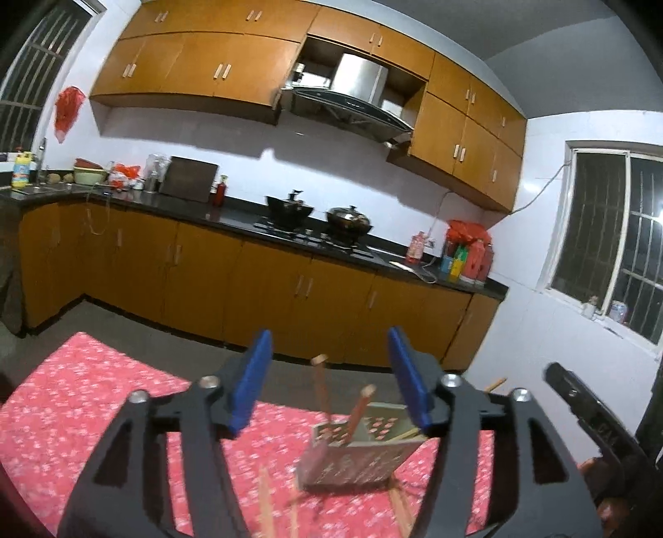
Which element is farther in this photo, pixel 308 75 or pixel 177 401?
pixel 308 75

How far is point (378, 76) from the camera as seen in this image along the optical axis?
1.35 metres

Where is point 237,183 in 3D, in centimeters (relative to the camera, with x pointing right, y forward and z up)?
(-68.0, 169.3, 63.4)

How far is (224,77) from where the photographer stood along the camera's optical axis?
3.750 feet

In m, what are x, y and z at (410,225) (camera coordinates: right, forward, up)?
(0.657, 2.018, 0.367)

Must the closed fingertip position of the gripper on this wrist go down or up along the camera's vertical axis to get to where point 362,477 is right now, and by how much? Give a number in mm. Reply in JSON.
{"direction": "down", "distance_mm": 247}

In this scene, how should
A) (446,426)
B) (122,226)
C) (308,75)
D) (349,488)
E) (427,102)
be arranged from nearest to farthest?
(446,426) < (349,488) < (122,226) < (427,102) < (308,75)

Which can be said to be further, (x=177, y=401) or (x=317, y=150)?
(x=317, y=150)

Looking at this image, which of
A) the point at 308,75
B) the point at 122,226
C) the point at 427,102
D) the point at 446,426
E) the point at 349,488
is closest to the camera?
the point at 446,426

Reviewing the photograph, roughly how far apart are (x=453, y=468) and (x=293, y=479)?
34.4 cm

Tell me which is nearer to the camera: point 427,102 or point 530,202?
point 427,102

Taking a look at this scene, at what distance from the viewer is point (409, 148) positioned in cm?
148.9

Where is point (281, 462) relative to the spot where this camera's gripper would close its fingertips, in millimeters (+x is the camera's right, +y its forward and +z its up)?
(-72, 162, -250)

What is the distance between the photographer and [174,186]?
5.037ft

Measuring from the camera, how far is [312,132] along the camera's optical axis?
1693mm

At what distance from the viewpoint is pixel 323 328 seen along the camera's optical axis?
1.49 metres

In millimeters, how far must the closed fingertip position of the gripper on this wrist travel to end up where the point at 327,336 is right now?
1432

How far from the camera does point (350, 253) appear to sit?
4.779 ft

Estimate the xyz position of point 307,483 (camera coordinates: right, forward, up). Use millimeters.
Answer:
(-31, 246, -280)

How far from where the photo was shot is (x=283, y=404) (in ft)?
3.86

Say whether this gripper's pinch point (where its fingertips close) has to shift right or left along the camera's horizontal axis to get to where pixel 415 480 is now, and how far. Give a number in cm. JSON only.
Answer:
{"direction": "right", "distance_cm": 14.3}

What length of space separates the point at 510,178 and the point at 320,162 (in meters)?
1.61

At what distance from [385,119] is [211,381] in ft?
5.36

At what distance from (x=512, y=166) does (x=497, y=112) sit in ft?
1.60

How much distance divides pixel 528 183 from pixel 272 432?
2396 millimetres

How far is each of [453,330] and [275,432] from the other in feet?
5.48

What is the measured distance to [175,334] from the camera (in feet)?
4.46
